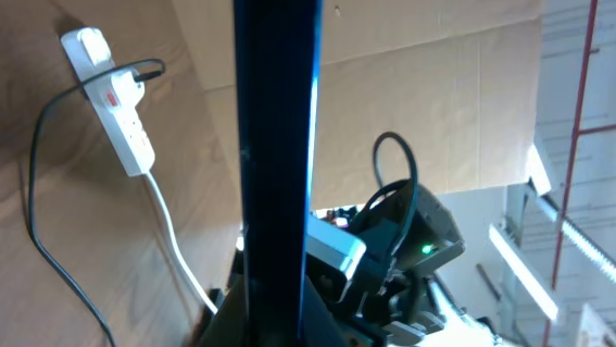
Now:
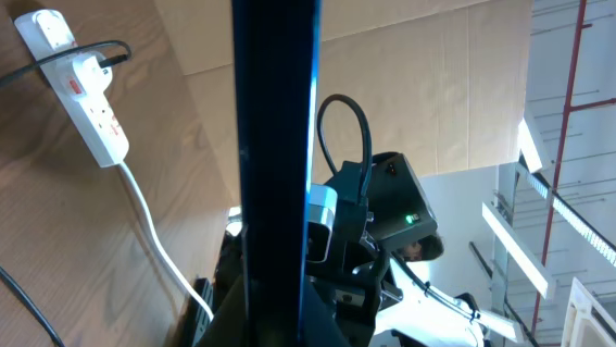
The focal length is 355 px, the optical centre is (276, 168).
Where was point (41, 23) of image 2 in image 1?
[85, 41]
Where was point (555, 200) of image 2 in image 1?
[565, 224]
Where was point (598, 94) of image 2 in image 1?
[606, 118]
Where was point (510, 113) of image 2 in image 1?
[519, 135]
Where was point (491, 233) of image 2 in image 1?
[499, 255]
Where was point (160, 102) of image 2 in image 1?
[181, 116]
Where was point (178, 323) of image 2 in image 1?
[193, 332]
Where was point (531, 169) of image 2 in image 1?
[540, 191]
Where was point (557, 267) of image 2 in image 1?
[568, 292]
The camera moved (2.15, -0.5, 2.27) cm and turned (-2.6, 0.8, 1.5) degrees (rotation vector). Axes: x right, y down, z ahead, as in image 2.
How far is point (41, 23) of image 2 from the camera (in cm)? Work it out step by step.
Match in image 1: (85, 41)
Lens distortion: small
Without the rotation = (85, 41) rotated by (2.6, -0.8, -1.5) degrees = (72, 27)
Parallax in x = 72 − 41 = 31 px
Pixels from centre = 72 − 276 = -204 px
Depth = (focal length × move right − pixels from centre × move ahead) ÷ parallax = (355 × 2.15 − (-204) × 2.27) ÷ 31 = (763.25 − (-463.08)) ÷ 31 = 1226.33 ÷ 31 = 39.6 cm
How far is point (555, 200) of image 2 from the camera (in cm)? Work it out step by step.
Match in image 1: (565, 224)
Lens distortion: small
Without the rotation = (565, 224) rotated by (2.6, -0.8, -1.5) degrees = (556, 200)
Parallax in x = 556 − 555 = 1 px, too small to triangulate
Depth by eye ≈ 364.9 cm
